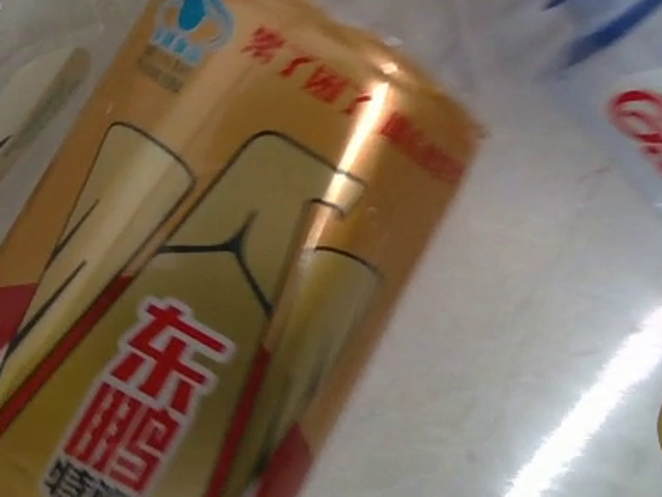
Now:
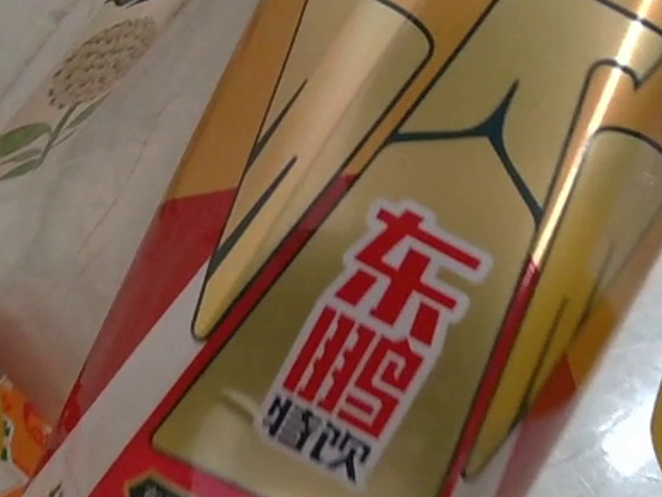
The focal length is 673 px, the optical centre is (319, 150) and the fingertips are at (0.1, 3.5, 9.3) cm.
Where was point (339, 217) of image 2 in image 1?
[117, 310]
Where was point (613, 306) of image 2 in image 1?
[338, 384]
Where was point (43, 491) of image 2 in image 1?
out of view
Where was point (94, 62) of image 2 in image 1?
out of view
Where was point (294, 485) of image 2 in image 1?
out of view
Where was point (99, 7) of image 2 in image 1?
out of view
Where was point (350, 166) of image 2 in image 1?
[128, 269]
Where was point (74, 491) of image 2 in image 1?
out of view
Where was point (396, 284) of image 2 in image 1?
[160, 364]
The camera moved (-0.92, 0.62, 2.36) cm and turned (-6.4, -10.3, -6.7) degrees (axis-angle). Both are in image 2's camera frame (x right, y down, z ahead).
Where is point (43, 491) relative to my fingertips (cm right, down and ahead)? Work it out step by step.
Same point in image 1: out of view, so can't triangulate
Depth by eye ≈ 9.2 cm
Right of the camera = (x - centre x) × depth / focal length = (43 - 319) × 9.2 / 673 = -3.8 cm
Down from the camera = (y - centre y) × depth / focal length = (491 - 150) × 9.2 / 673 = 4.7 cm
From the fingertips = (right, down, depth) - fingertips = (-3.8, 4.7, 9.2) - (0.1, 3.5, 9.3) = (-3.9, 1.2, -0.1) cm
If I closed now, would that point be between the fingertips? maybe
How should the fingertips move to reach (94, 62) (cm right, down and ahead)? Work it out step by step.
Same point in image 1: out of view, so can't triangulate
Depth by eye ≈ 11.0 cm
Right of the camera = (x - centre x) × depth / focal length = (94 - 319) × 11.0 / 673 = -3.7 cm
Down from the camera = (y - centre y) × depth / focal length = (62 - 150) × 11.0 / 673 = -1.4 cm
From the fingertips = (right, down, depth) - fingertips = (-3.7, -1.4, 11.0) - (0.1, 3.5, 9.3) = (-3.8, -4.9, 1.7) cm
If I closed now, would that point be between the fingertips? no
